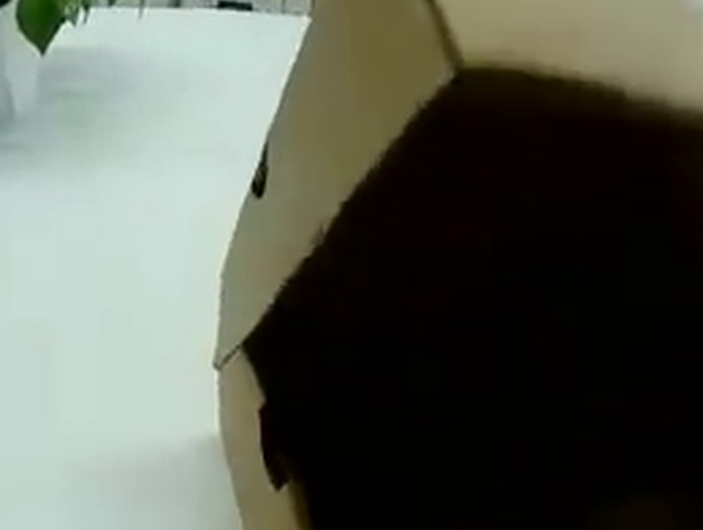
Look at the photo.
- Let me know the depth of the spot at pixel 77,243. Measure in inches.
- 13.7 in
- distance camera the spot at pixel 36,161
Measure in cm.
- 42.8 cm
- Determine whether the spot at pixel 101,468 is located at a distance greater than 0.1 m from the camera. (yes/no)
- yes
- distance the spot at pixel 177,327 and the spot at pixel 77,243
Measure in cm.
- 10.8 cm
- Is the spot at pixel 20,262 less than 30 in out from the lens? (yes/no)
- yes
